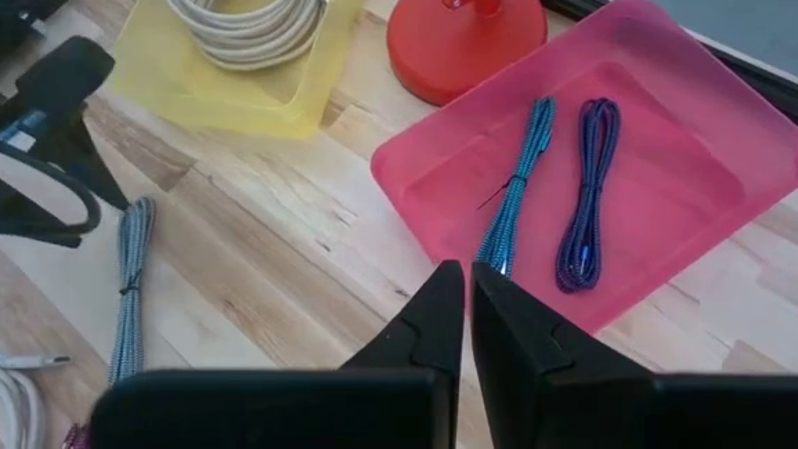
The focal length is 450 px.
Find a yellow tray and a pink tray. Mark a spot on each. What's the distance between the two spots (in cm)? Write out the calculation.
Yellow tray: at (156, 55), depth ≈ 43.9 cm
Pink tray: at (717, 156), depth ≈ 35.6 cm
Offset in the image plane ≈ 50.8 cm
Depth offset = 43.9 - 35.6 = 8.3 cm
Total distance = sqrt(offset in the image plane^2 + depth offset^2) = sqrt(50.8^2 + 8.3^2) = 51.5 cm
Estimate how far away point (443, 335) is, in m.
0.068
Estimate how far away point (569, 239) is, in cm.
34.5
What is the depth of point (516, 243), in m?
0.359
